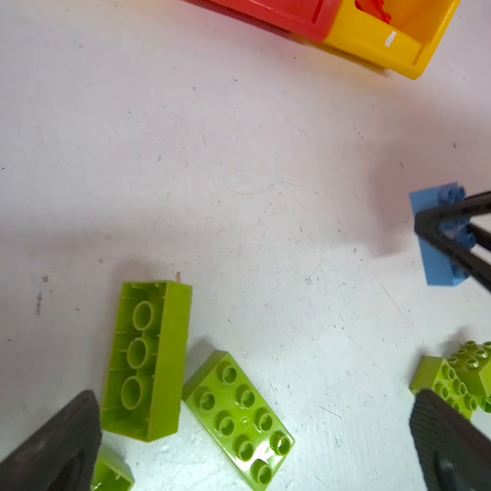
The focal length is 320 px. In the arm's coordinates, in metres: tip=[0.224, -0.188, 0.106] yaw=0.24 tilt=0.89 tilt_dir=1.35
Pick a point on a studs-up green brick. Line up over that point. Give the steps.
Studs-up green brick: at (225, 403)
Where the gripper would land: (181, 385)
Error right in the picture ≈ 0.028 m
Error up in the picture ≈ -0.011 m
Picture right, in the arm's axes = (cos(yaw), sin(yaw)) = (cos(0.24), sin(0.24)) = (0.971, 0.238)
Picture up, in the arm's axes = (-sin(yaw), cos(yaw)) = (-0.238, 0.971)
Move = error right × picture right + error up × picture up = 0.028 × (0.971, 0.238) + (-0.011) × (-0.238, 0.971) = (0.030, -0.004) m
Target = tip + move = (0.224, -0.188) + (0.030, -0.004) = (0.254, -0.192) m
Distance to move = √(0.030² + (-0.004)²) = 0.030 m
Lined up to begin with (within 0.02 m)? 0.030 ≥ 0.02, so no
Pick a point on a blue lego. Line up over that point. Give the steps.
Blue lego: at (442, 273)
Where the gripper would land: (181, 385)
Error right in the picture ≈ 0.174 m
Error up in the picture ≈ 0.058 m
Picture right, in the arm's axes = (cos(yaw), sin(yaw)) = (cos(0.24), sin(0.24)) = (0.971, 0.238)
Picture up, in the arm's axes = (-sin(yaw), cos(yaw)) = (-0.238, 0.971)
Move = error right × picture right + error up × picture up = 0.174 × (0.971, 0.238) + 0.058 × (-0.238, 0.971) = (0.155, 0.098) m
Target = tip + move = (0.224, -0.188) + (0.155, 0.098) = (0.379, -0.090) m
Distance to move = √(0.155² + 0.098²) = 0.183 m
Lined up to begin with (within 0.02 m)? 0.183 ≥ 0.02, so no
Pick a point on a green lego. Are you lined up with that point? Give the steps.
Green lego: at (436, 375)
Where the gripper would land: (181, 385)
Error right in the picture ≈ 0.203 m
Error up in the picture ≈ -0.007 m, ignoring height (the point only appears above the landing spot because of the viewpoint)
Picture right, in the arm's axes = (cos(yaw), sin(yaw)) = (cos(0.24), sin(0.24)) = (0.971, 0.238)
Picture up, in the arm's axes = (-sin(yaw), cos(yaw)) = (-0.238, 0.971)
Move = error right × picture right + error up × picture up = 0.203 × (0.971, 0.238) + (-0.007) × (-0.238, 0.971) = (0.199, 0.042) m
Target = tip + move = (0.224, -0.188) + (0.199, 0.042) = (0.423, -0.146) m
Distance to move = √(0.199² + 0.042²) = 0.203 m
Lined up (within 0.02 m)? 0.203 ≥ 0.02, so no
